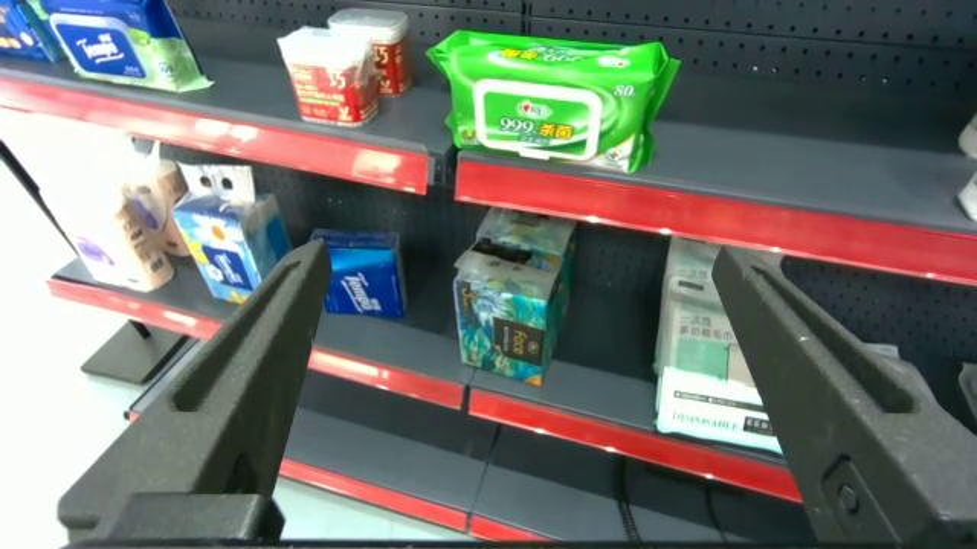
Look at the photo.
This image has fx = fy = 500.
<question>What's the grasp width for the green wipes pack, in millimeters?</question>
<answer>104mm, roughly.</answer>
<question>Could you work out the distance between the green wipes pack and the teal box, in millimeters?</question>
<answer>~279mm</answer>
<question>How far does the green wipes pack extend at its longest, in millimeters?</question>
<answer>It's about 184mm long.</answer>
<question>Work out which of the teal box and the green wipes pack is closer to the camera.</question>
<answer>That's the green wipes pack.</answer>
